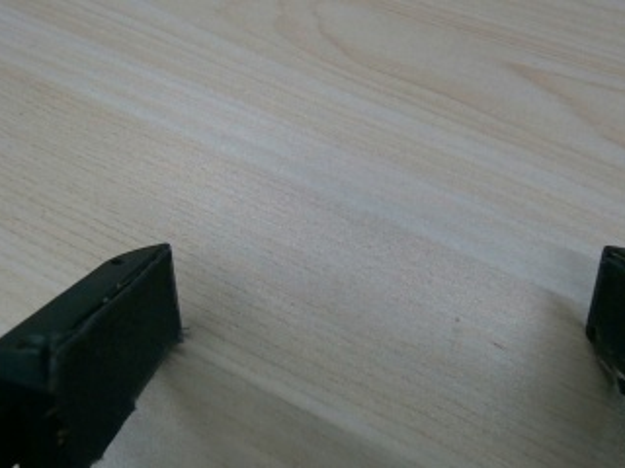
Guess how far pixel (108,199) is from the lens. A rough figure will do. About 12 cm
By what amount is pixel (233,348) deeper than pixel (88,424)? A rough figure will do. About 3 cm
What is the direct line distance between pixel (315,437) and pixel (231,336)? A rough figure will do. About 3 cm
